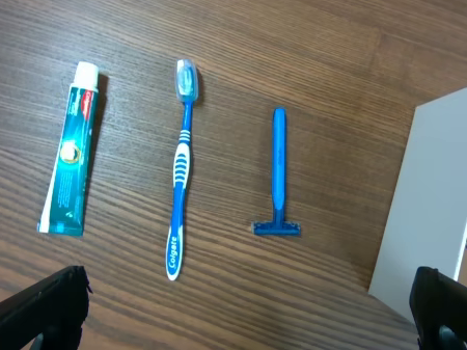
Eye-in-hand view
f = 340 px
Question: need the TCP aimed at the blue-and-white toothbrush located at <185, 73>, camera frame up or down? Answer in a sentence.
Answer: As shown by the wrist cam, the gripper reaches the blue-and-white toothbrush in aim by moving up.

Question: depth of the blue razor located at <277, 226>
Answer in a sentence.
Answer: The z-distance from the camera to the blue razor located at <277, 226> is 29.8 centimetres.

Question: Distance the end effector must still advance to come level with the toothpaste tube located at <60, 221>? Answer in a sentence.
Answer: Projected onto the approach axis, the distance from the fingertips to the toothpaste tube located at <60, 221> comes to 15.7 centimetres.

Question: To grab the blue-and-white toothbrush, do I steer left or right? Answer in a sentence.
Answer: Relative to the gripper, the blue-and-white toothbrush is on the left.

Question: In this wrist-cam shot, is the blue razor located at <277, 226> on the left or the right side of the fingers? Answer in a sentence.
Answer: Compared with the jaws, the blue razor located at <277, 226> is off to the right.

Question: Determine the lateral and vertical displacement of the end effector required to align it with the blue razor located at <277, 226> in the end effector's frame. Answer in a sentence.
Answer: In the gripper frame, pointing the fingers straight at the blue razor located at <277, 226> calls for a shift of 2.3 centimetres right and 10.9 centimetres down.

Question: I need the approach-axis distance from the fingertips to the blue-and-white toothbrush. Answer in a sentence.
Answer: The along-axis distance from the fingertips to the blue-and-white toothbrush works out to 22.0 centimetres.

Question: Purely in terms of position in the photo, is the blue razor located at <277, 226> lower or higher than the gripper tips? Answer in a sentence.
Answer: In the photo, the blue razor located at <277, 226> appears higher than the gripper tips.

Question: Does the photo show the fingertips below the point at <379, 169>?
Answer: Yes.

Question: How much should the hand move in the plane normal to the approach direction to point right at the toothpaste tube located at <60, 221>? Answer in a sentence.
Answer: To center the toothpaste tube located at <60, 221> on the tool axis, the gripper moves 15.8 centimetres left and 9.3 centimetres down.

